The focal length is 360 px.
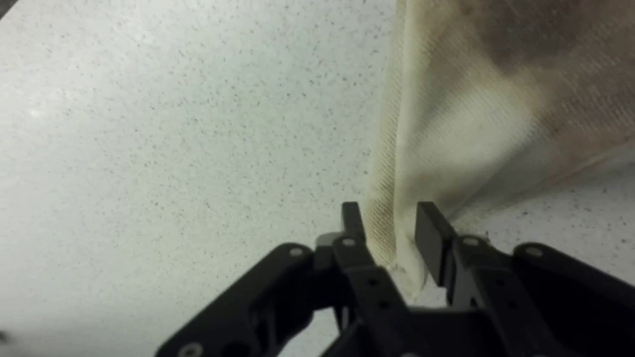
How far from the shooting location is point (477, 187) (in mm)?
198

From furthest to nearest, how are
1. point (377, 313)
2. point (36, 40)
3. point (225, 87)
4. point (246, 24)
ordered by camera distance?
point (36, 40) > point (225, 87) > point (246, 24) > point (377, 313)

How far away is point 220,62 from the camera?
0.219 metres

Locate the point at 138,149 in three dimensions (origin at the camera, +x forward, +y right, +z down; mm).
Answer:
(276, -137, -22)

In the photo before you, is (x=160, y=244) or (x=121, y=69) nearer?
(x=121, y=69)

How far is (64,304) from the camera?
440 millimetres

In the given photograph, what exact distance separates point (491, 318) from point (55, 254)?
44.4cm

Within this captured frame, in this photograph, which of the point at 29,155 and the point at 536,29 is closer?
the point at 536,29

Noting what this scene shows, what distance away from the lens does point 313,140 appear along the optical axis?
0.227m

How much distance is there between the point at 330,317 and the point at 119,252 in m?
0.212

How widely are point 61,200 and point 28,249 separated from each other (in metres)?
0.119

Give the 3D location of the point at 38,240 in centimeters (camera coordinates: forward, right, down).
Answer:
(38.5, -29.6, 6.5)

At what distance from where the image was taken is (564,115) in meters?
0.167

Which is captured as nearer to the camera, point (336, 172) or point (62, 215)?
point (336, 172)

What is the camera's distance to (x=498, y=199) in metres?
0.203

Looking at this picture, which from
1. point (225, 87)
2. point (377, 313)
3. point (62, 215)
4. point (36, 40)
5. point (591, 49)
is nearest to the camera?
point (377, 313)

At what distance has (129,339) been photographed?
1.424ft

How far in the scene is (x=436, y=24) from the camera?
167 mm

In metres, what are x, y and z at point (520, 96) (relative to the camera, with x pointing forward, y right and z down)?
(0.172, 0.095, -0.039)

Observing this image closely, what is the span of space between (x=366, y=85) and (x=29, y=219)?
0.374 metres

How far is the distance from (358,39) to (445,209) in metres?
0.107

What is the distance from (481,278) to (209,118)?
0.197 meters

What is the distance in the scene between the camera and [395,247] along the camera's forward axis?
0.765 feet
